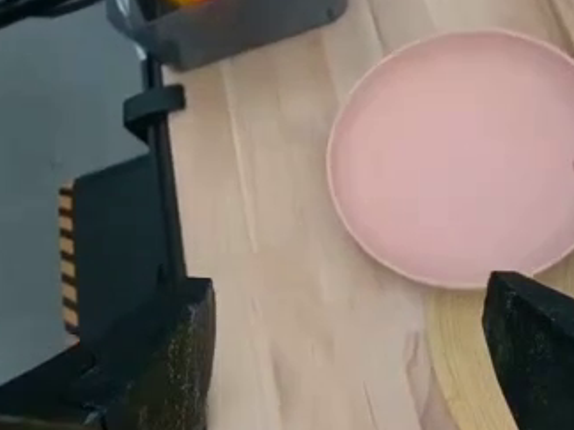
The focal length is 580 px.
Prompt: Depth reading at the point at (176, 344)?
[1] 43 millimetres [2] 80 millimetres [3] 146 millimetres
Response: [2]

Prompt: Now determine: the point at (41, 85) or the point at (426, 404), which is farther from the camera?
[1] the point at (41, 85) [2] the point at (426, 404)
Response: [1]

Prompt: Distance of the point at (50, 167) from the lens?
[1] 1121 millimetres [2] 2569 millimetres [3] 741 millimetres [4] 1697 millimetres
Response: [4]

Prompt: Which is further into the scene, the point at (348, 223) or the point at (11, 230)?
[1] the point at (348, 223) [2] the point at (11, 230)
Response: [2]

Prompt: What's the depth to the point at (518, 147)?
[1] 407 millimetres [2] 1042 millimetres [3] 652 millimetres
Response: [1]

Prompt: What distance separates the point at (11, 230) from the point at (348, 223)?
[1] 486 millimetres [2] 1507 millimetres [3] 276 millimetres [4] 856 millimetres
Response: [2]

